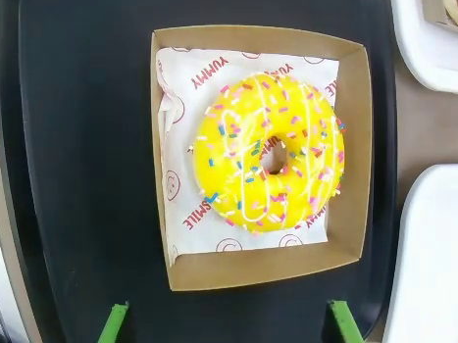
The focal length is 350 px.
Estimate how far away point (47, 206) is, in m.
0.207
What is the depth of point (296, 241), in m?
0.242
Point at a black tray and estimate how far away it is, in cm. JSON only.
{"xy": [75, 22], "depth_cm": 18.7}
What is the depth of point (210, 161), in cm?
18.8
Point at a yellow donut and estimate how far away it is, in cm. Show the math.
Pixel: (267, 106)
Edges: (268, 75), (268, 230)
Size in pixels = 230 − 75 = 155 px
Real size ≈ 8.9 cm
Depth = focal length × real size / size in pixels = 350 × 8.9 / 155 = 20.1 cm
